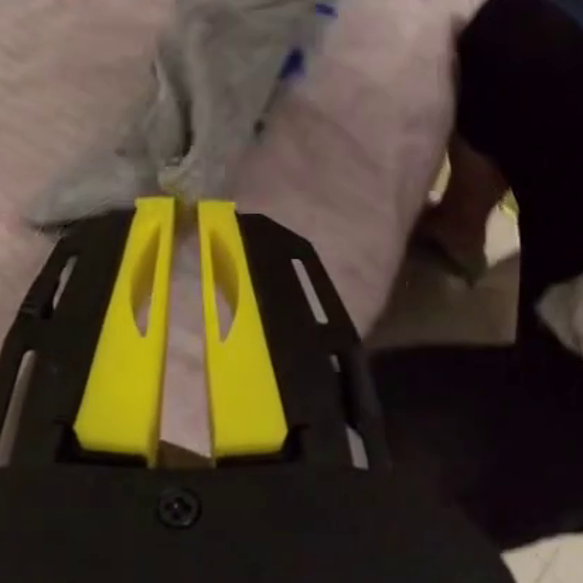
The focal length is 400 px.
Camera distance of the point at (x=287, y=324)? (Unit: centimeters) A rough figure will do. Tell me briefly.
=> Looking through the camera, the point at (x=287, y=324) is about 9 cm away.
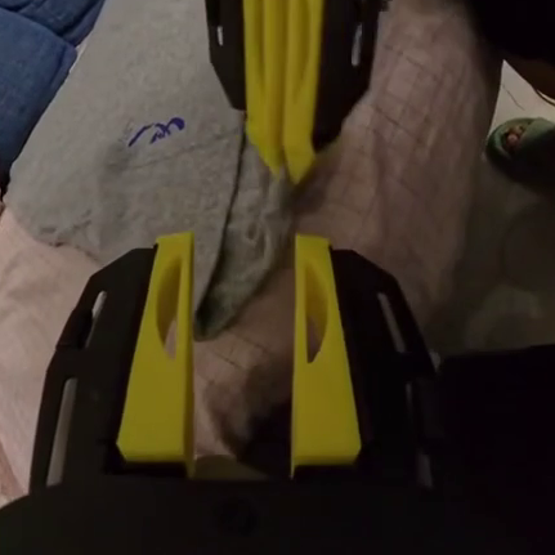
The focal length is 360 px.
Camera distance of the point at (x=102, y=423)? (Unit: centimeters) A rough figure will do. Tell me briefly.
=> Looking through the camera, the point at (x=102, y=423) is about 7 cm away.
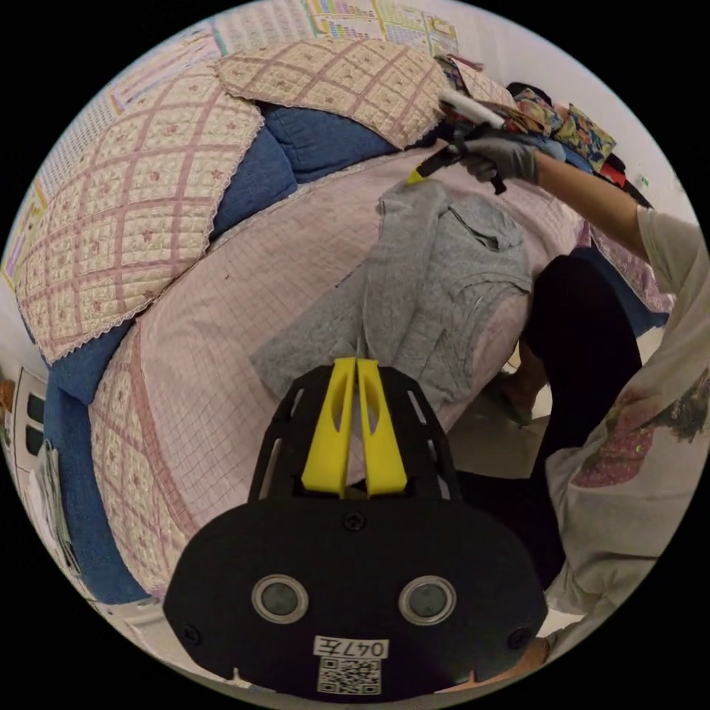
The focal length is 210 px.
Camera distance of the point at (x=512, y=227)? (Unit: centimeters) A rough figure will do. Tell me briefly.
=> Looking through the camera, the point at (x=512, y=227) is about 35 cm away.
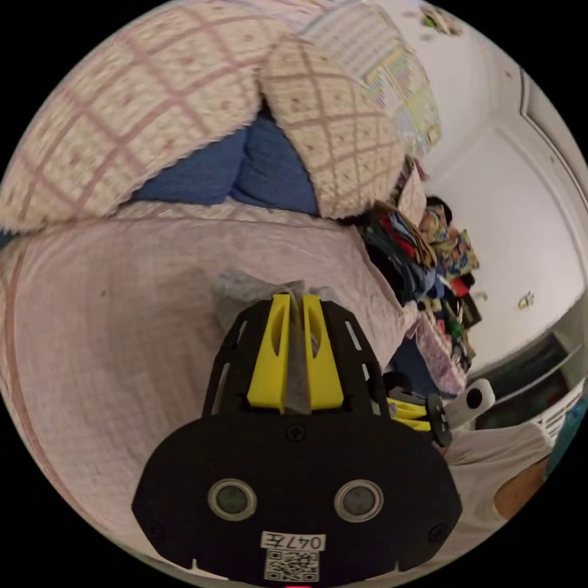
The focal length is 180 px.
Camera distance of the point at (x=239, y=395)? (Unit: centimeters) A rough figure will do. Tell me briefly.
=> Looking through the camera, the point at (x=239, y=395) is about 6 cm away.
